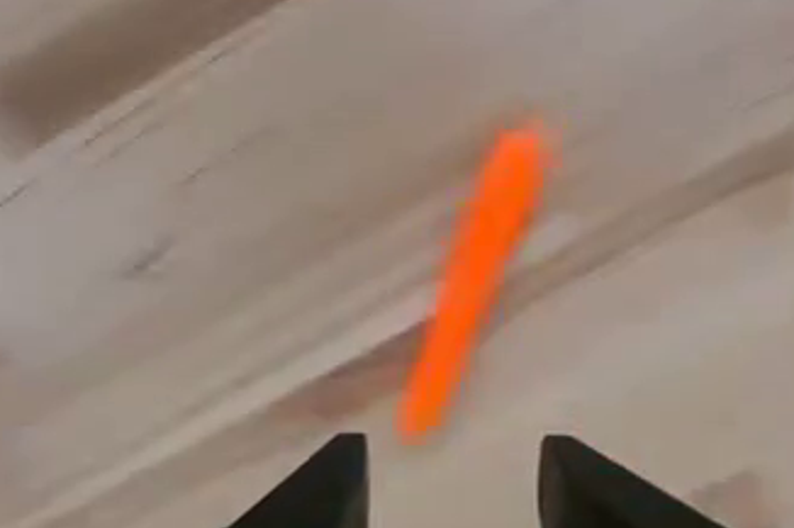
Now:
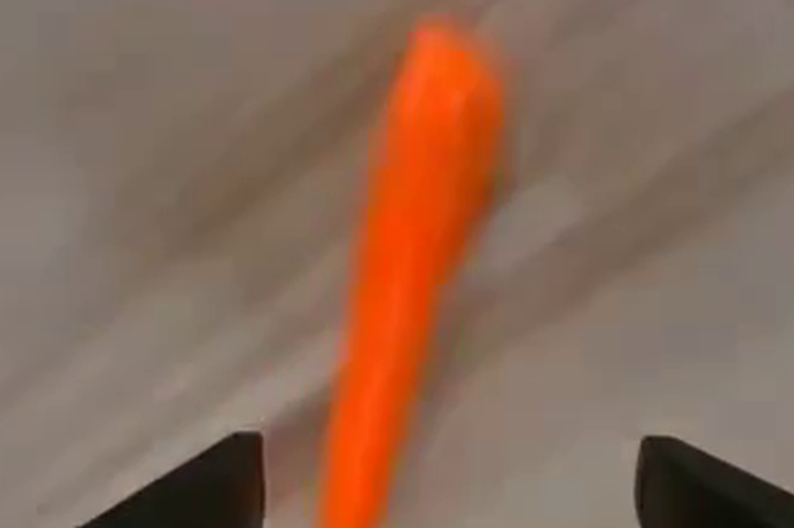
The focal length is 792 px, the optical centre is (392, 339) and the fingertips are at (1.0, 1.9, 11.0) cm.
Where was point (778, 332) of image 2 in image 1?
[670, 318]
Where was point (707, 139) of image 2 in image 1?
[644, 201]
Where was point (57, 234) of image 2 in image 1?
[284, 215]
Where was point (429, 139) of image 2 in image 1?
[505, 187]
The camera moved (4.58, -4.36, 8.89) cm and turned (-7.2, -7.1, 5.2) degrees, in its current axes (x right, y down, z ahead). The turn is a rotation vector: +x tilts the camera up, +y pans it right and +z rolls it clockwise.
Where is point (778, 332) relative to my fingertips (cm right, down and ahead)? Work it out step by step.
In image 1: (670, 318)
Lens distortion: small
With the camera's turn undone = (670, 318) rotated by (7.2, 7.1, -5.2) degrees = (783, 182)
Disparity in y = 182 − 332 = -150 px
Pixels from centre = 182 − 339 = -157 px
Depth = (focal length × move down − pixels from centre × move ahead) / disparity = (792 × (-4.36) − (-157) × 8.89) / (-150) = (-3453.12 − (-1395.73)) / (-150) = -2057.39 / (-150) = 13.7 cm
Right of the camera = (x − centre x) × depth / focal length = (778 − 392) × 13.7 / 792 = 6.7 cm
Down from the camera = (y − centre y) × depth / focal length = (332 − 339) × 13.7 / 792 = -0.1 cm
Offset = (right, down, depth) − fingertips = (6.7, -0.1, 13.7) − (1.0, 1.9, 11.0) = (5.7, -2.0, 2.7) cm
If I closed now, would that point be between the fingertips? no
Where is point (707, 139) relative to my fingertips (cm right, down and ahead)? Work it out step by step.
In image 1: (644, 201)
Lens distortion: small
With the camera's turn undone = (644, 201) rotated by (7.2, 7.1, -5.2) degrees = (748, 57)
Disparity in y = 57 − 139 = -82 px
Pixels from centre = 57 − 339 = -282 px
Depth = (focal length × move down − pixels from centre × move ahead) / disparity = (792 × (-4.36) − (-282) × 8.89) / (-82) = (-3453.12 − (-2506.98)) / (-82) = -946.14 / (-82) = 11.5 cm
Right of the camera = (x − centre x) × depth / focal length = (707 − 392) × 11.5 / 792 = 4.6 cm
Down from the camera = (y − centre y) × depth / focal length = (139 − 339) × 11.5 / 792 = -2.9 cm
Offset = (right, down, depth) − fingertips = (4.6, -2.9, 11.5) − (1.0, 1.9, 11.0) = (3.6, -4.8, 0.5) cm
If I closed now, would that point be between the fingertips? no
